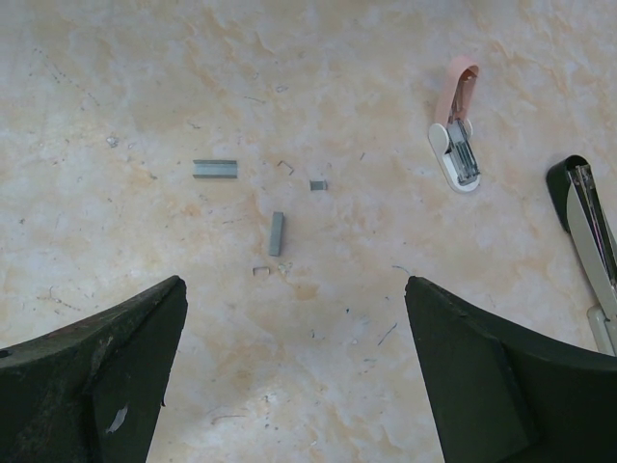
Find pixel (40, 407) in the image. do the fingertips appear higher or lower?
The fingertips are higher in the image.
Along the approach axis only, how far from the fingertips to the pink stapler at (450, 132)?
192 millimeters or so.
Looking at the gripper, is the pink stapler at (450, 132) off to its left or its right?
Right, judging by the image.
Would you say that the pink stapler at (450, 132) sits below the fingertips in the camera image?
No.
